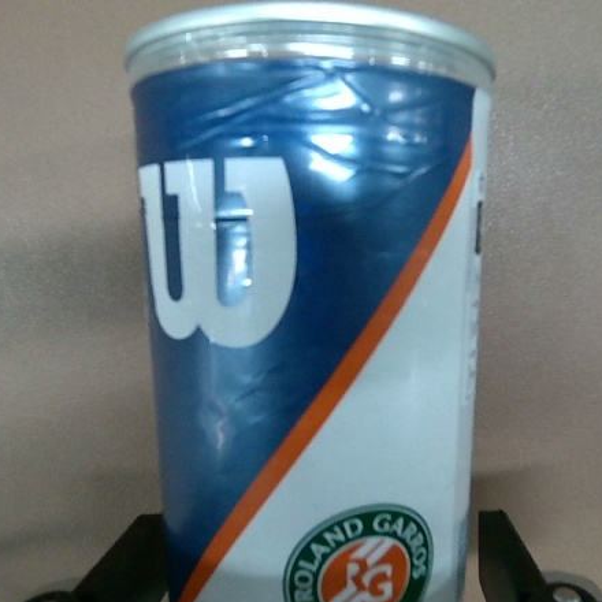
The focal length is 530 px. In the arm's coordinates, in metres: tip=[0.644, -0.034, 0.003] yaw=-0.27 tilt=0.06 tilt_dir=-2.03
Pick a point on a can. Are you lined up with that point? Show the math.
Can: at (315, 313)
Where the gripper would land: (325, 506)
Gap right in the image: about 0.004 m
Gap up in the image: about 0.074 m
Image right, in the arm's axes = (cos(yaw), sin(yaw)) = (cos(-0.27), sin(-0.27)) = (0.964, -0.267)
Image up, in the arm's axes = (-sin(yaw), cos(yaw)) = (0.267, 0.964)
Move = gap right * image right + gap up * image up = 0.004 * (0.964, -0.267) + 0.074 * (0.267, 0.964) = (0.024, 0.070) m
Target = tip + move = (0.644, -0.034) + (0.024, 0.070) = (0.668, 0.036) m
Length of the move = sqrt(0.024^2 + 0.070^2) = 0.074 m
Lined up (within 0.02 m)? 0.074 >= 0.02, so no
